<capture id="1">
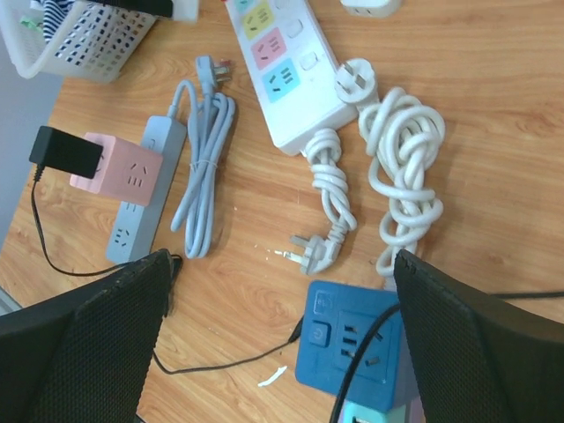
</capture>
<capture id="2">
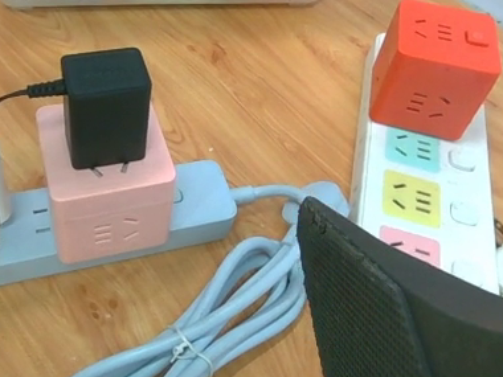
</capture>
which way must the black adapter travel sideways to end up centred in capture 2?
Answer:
right
